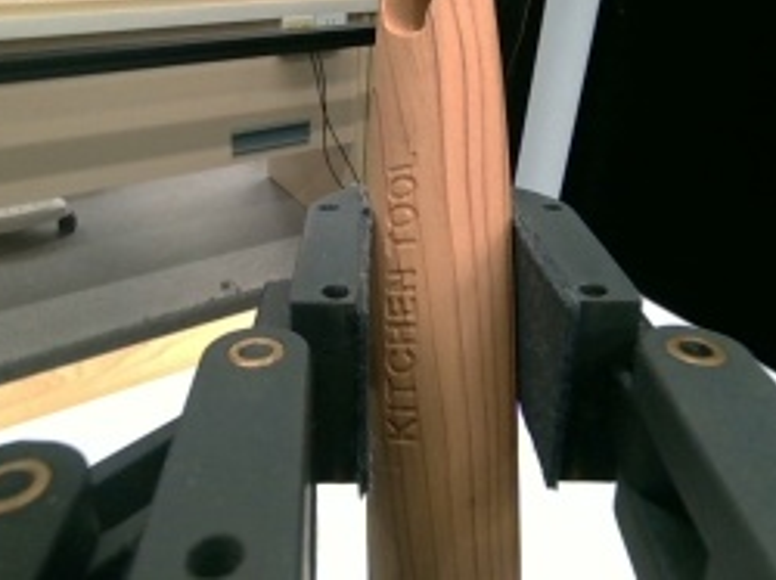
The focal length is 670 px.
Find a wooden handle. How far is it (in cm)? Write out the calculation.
Pixel: (442, 491)
Edges: (377, 222), (510, 221)
Span in the image = √((510 − 377)² + (222 − 221)²) = 133 px
Actual span ≈ 1.8 cm
Depth = focal length × actual span ÷ span in the image = 670 × 1.8 ÷ 133 = 9.1 cm
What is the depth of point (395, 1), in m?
0.102
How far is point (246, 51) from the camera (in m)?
1.168
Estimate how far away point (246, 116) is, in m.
1.577
